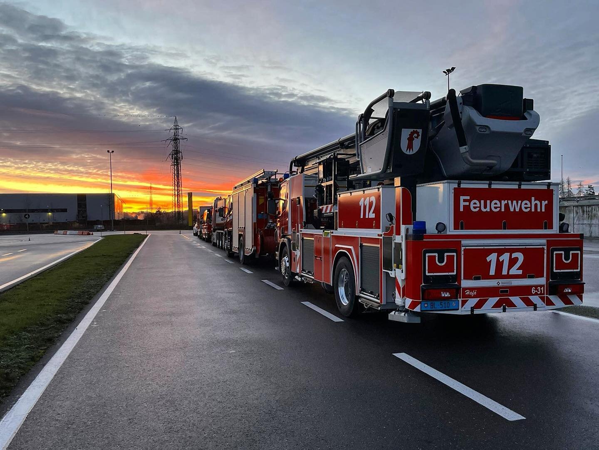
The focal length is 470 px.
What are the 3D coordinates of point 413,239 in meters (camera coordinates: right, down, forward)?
(1.38, 0.17, 5.65)

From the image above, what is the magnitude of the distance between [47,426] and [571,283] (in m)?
6.22

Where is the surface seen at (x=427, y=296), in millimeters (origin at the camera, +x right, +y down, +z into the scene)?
(1546, 867, 5645)

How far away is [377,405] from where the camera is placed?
13.5 feet

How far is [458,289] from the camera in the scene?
575 cm

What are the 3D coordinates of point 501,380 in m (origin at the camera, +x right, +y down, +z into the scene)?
(2.05, 1.57, 4.73)

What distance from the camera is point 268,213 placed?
1256 centimetres

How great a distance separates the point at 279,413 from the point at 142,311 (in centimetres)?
526

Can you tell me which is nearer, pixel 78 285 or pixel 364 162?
pixel 364 162

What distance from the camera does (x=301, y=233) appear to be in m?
10.2

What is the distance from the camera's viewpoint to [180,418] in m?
3.85

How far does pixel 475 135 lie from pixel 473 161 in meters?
0.32

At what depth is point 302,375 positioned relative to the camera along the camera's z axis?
4914 mm

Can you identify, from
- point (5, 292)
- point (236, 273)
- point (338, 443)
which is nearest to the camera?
point (338, 443)

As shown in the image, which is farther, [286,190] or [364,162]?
[286,190]

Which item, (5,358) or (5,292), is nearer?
(5,358)

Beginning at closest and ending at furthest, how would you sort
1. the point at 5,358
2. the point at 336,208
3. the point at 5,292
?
the point at 5,358
the point at 336,208
the point at 5,292

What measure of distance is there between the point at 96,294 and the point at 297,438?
840cm

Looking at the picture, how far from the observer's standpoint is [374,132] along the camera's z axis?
694 centimetres

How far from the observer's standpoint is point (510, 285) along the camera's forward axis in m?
6.01

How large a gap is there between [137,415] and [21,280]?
1090 centimetres

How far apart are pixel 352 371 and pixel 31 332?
4786mm

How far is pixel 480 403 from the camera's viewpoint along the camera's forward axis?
4117mm
